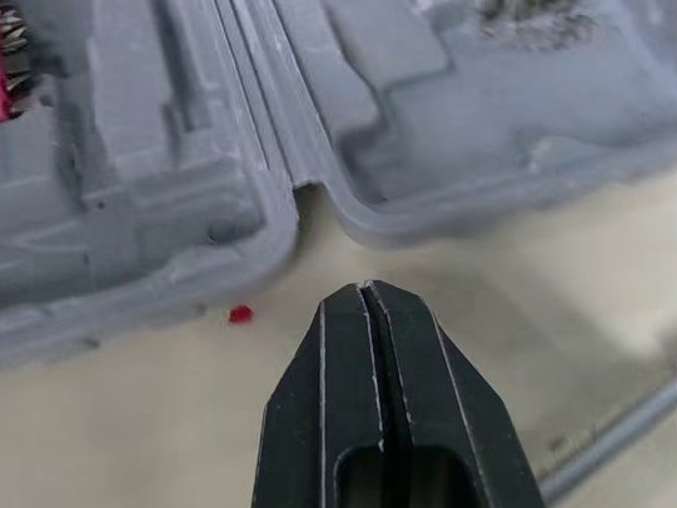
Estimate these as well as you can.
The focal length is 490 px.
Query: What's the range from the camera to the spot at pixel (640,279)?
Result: 12.6 centimeters
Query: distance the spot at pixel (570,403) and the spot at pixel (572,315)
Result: 2.1 centimeters
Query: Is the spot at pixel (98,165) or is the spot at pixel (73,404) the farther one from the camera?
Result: the spot at pixel (98,165)
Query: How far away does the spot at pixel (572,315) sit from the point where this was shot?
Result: 12.2 centimeters
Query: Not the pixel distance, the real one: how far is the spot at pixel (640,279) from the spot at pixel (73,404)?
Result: 14.0 centimeters
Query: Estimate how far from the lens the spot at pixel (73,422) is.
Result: 10.4 centimeters
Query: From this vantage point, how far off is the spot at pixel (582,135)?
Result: 14.0 centimeters
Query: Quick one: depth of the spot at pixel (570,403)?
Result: 11.3 centimeters
